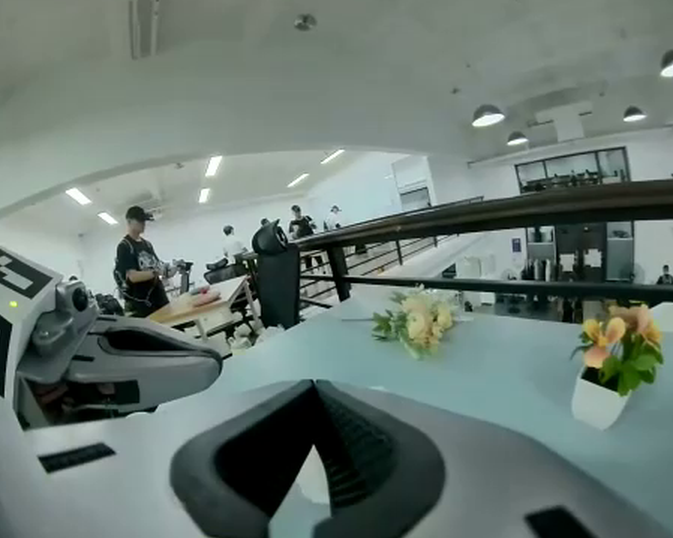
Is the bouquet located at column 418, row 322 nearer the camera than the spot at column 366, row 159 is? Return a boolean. True
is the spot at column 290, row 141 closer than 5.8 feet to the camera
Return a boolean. False
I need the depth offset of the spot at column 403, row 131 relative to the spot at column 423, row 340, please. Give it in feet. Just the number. 10.6
